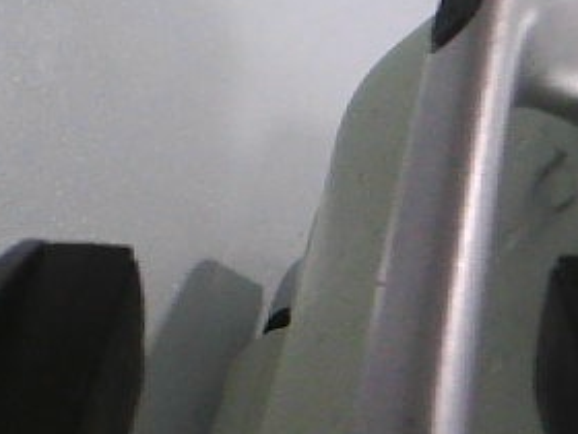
Q1. camera to point (131, 232) longer than camera to point (83, 379)?
A1. Yes.

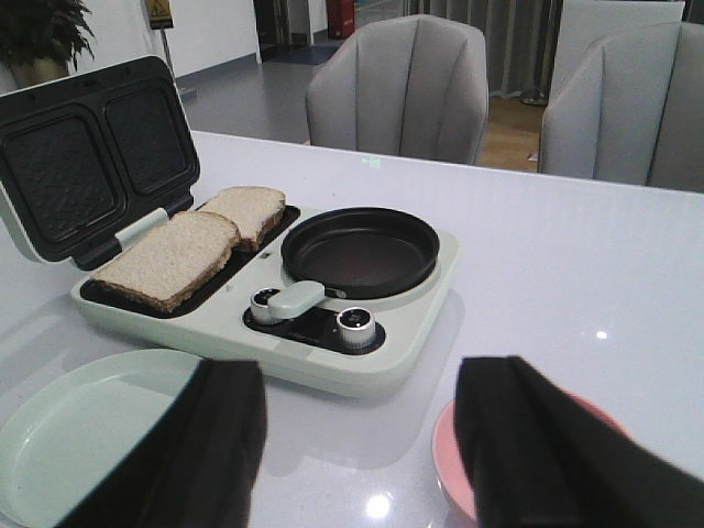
Q2. camera to point (292, 411) longer than camera to point (133, 169)?
A2. No.

